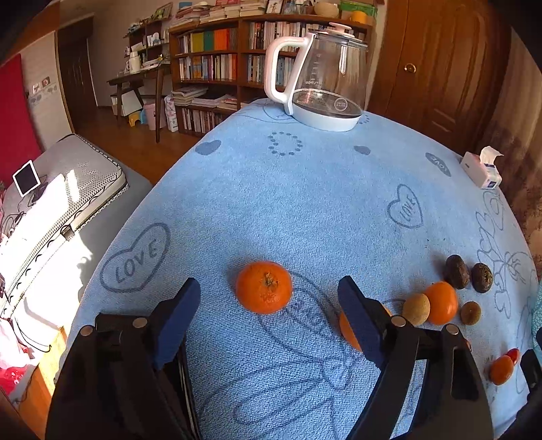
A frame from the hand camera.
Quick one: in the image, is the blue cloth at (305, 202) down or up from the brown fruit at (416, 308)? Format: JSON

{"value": "up"}

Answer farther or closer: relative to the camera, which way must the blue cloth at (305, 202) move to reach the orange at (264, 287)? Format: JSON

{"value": "closer"}

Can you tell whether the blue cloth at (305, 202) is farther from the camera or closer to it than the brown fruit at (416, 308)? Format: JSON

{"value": "farther"}

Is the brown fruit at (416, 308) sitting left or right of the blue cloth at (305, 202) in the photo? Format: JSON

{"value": "right"}

